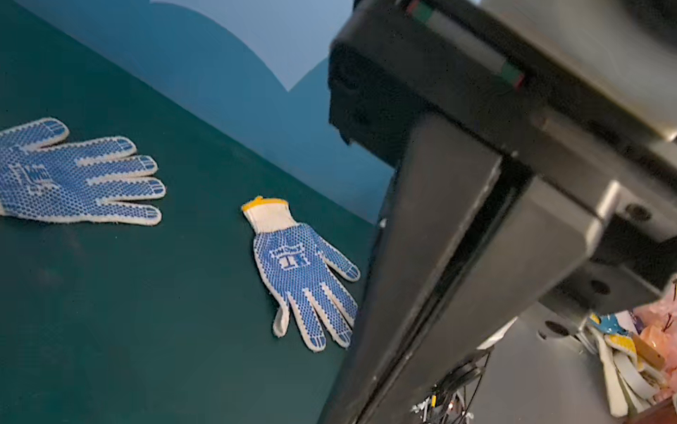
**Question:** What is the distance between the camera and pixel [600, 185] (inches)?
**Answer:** 4 inches from the camera.

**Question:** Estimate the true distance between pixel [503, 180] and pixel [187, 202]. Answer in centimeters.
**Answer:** The distance is about 55 centimeters.

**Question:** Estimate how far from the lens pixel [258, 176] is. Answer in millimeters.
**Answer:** 710 millimeters from the camera.

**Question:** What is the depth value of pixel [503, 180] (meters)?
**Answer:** I'd say 0.11 meters.

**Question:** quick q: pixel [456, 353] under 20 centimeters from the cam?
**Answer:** Yes.

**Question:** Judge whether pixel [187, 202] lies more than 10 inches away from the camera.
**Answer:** Yes.

